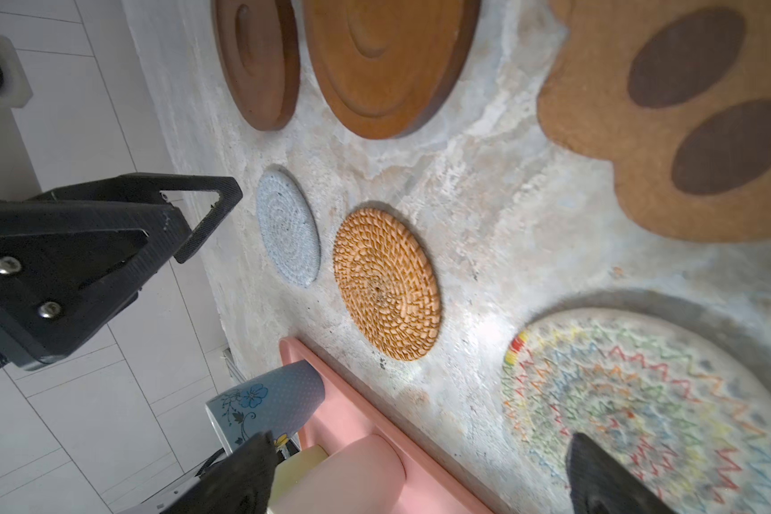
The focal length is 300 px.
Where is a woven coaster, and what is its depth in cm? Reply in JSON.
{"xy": [382, 268], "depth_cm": 20.8}
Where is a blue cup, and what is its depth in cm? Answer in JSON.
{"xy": [275, 400], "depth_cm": 31.6}
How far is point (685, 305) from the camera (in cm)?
10.5
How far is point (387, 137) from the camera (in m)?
0.157
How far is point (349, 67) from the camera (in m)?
0.164
